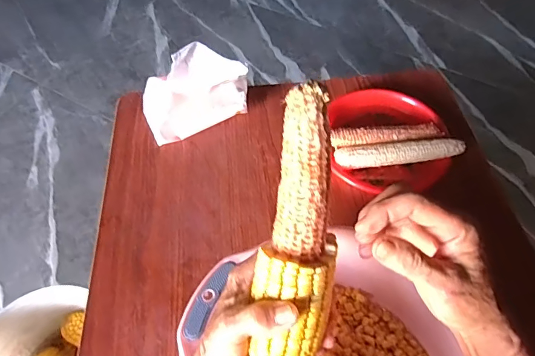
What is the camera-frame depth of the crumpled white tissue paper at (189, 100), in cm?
64.7
